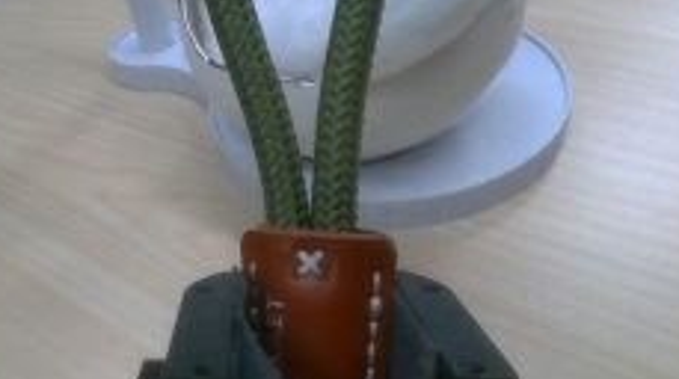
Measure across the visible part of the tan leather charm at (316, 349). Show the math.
True span ~ 1.6 cm
Edges: (264, 348), (386, 352)
Span in the image = sqrt((386 - 264)**2 + (352 - 348)**2) = 122 px
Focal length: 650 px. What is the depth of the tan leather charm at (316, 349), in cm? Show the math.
Distance from the camera = focal length * true span / span in the image = 650 * 1.6 / 122 = 8.5 cm
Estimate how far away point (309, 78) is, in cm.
21.5
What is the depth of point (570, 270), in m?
0.237
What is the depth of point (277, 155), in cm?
8.2
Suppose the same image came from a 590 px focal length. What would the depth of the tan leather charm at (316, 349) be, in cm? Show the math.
Distance from the camera = focal length * true span / span in the image = 590 * 1.6 / 122 = 7.7 cm
